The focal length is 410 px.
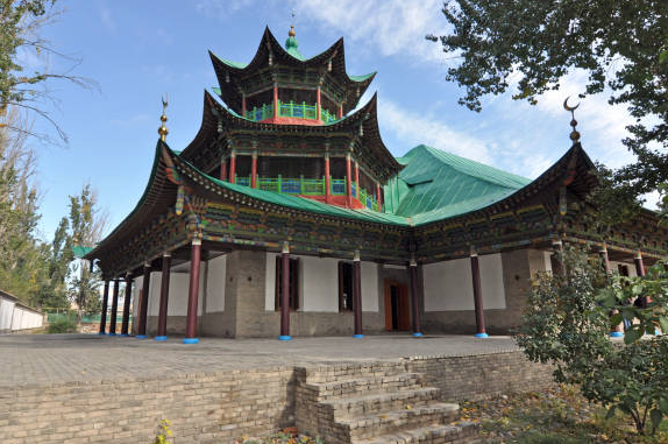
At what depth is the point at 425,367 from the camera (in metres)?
6.22

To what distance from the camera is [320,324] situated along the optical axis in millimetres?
14081

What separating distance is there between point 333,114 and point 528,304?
15.7 metres

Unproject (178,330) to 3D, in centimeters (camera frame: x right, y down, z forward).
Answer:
(-617, 430, 1639)

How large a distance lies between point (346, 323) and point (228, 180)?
745 centimetres

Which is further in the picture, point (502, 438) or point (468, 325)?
point (468, 325)

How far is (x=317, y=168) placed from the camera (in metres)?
17.8

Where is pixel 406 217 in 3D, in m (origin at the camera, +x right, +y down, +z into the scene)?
(3.28, -0.22, 18.46)

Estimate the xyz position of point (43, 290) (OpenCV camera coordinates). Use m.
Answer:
(-22.27, 5.25, 31.65)

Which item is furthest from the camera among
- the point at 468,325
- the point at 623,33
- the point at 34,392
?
the point at 468,325

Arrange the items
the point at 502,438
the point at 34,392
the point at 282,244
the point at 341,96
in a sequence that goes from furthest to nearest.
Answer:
the point at 341,96 > the point at 282,244 > the point at 502,438 > the point at 34,392

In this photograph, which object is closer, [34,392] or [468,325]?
[34,392]

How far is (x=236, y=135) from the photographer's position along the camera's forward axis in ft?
54.4

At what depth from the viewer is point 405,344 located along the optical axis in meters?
10.2

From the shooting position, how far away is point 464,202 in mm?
16601

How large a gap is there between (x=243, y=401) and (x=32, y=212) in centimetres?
3694

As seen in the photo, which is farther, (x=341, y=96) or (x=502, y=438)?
(x=341, y=96)

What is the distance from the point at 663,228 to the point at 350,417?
55.6 ft

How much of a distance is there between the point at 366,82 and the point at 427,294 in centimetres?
1118

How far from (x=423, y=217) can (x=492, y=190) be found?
290 cm

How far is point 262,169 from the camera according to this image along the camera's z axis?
17396 millimetres

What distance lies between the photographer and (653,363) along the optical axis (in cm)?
513

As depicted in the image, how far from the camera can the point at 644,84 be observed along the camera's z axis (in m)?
9.05
